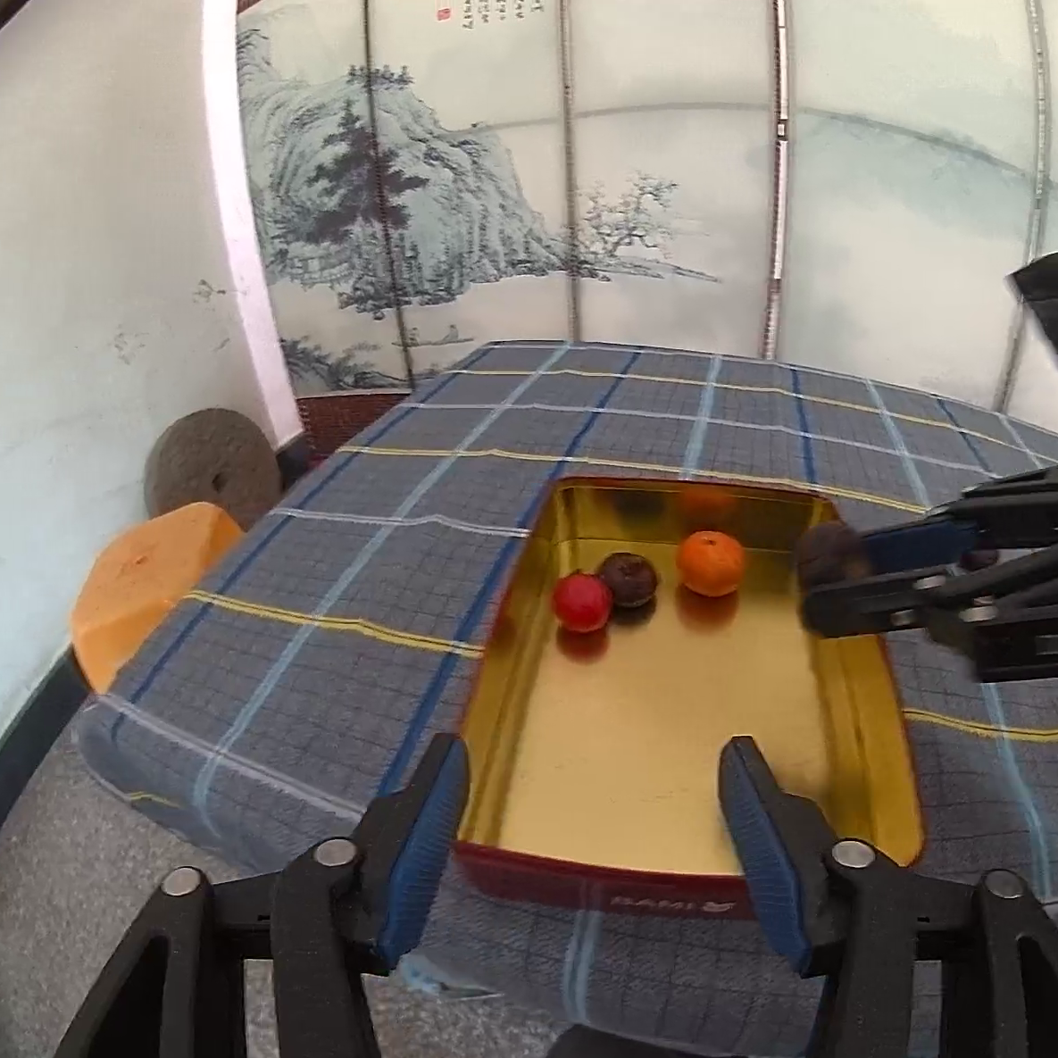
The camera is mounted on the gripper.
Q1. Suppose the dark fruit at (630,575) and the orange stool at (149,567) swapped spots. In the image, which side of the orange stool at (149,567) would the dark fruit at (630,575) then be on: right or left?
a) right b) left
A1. b

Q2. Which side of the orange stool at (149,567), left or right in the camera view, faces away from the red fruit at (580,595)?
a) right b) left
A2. b

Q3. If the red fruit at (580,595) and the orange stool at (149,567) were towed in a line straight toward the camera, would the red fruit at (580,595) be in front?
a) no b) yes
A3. b

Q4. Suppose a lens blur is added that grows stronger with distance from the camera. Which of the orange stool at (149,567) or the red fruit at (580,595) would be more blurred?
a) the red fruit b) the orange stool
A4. b

